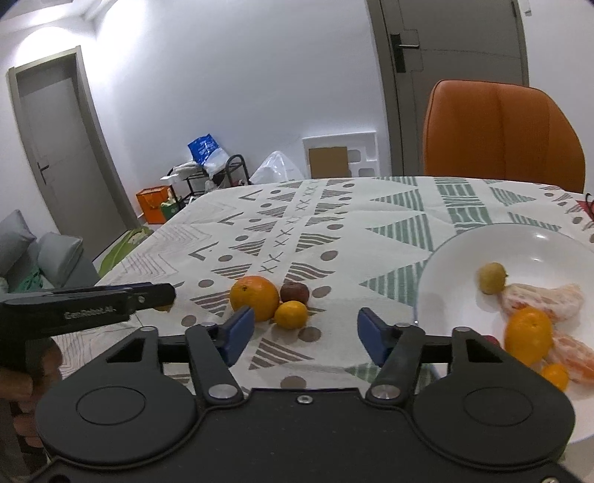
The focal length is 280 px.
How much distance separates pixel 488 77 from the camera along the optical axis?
3.496 feet

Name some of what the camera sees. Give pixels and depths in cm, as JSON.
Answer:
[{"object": "orange", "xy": [529, 336], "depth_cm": 12.6}, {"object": "small yellow fruit", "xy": [492, 278], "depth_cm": 18.7}, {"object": "white plate", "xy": [446, 253], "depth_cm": 20.8}]

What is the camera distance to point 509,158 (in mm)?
540

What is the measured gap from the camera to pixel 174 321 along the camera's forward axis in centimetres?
25.4

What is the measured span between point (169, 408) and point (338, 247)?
0.849 feet

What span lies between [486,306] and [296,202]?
30.8 centimetres

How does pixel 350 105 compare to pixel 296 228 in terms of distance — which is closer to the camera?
pixel 296 228

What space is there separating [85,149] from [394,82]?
266.3 cm

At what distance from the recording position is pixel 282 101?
156.5cm

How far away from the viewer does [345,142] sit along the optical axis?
1.582 meters

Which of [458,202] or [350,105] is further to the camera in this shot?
[350,105]

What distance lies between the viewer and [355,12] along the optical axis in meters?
1.106

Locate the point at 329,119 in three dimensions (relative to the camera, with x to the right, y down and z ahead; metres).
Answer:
(0.145, -0.762, 1.551)

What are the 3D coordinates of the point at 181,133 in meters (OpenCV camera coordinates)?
(-0.976, -0.886, 1.905)

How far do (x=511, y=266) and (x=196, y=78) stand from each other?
6.835ft

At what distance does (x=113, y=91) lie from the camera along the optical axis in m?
1.817

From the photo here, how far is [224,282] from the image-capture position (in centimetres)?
28.4

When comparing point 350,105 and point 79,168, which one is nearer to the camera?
point 350,105
